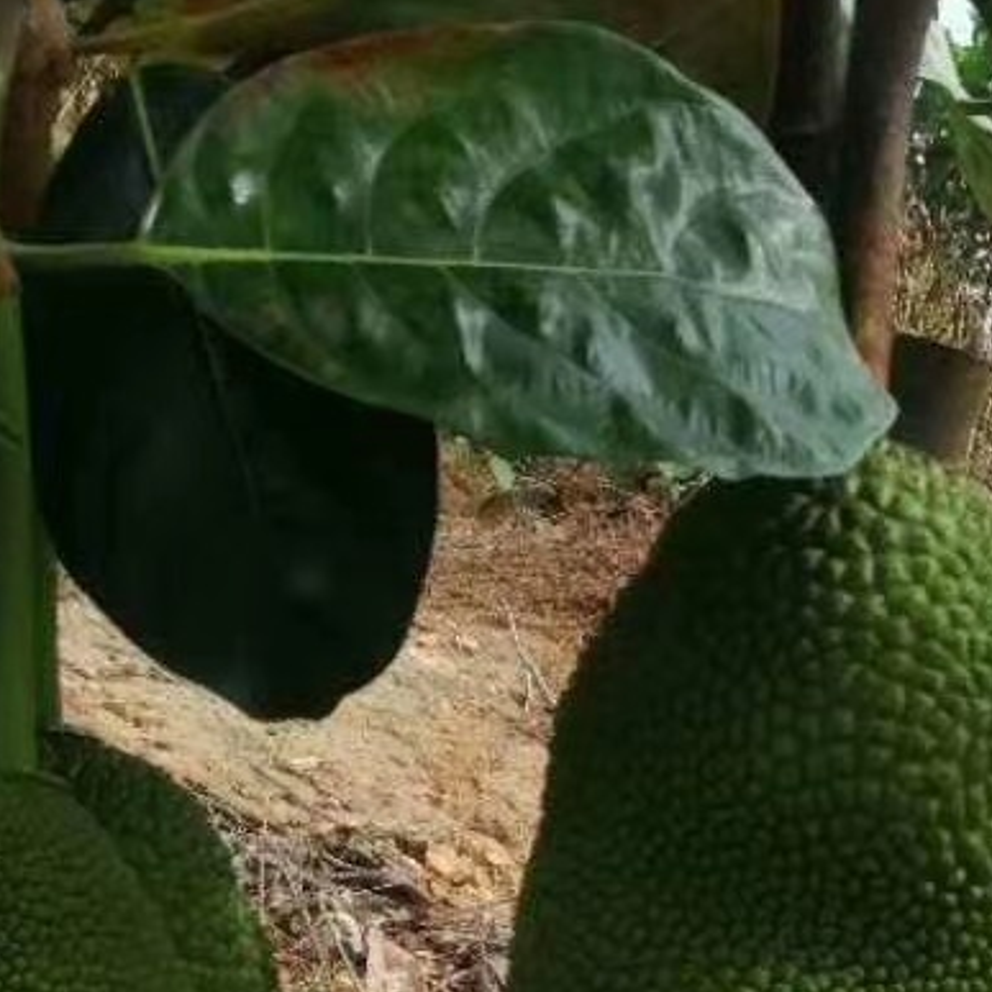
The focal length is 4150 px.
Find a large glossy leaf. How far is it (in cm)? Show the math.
Location: (526, 252)
Edge pixels: (178, 152), (883, 390)
Size in pixels = √((883 - 178)² + (390 - 152)²) = 744 px
Actual size ≈ 20.4 cm
Distance from the camera = focal length × actual size / size in pixels = 4150 × 20.4 / 744 = 113.8 cm
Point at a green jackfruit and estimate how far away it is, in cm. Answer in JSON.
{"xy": [801, 954], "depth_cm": 129.5}
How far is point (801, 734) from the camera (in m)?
1.281
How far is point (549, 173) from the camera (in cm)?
114.3
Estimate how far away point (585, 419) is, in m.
1.114
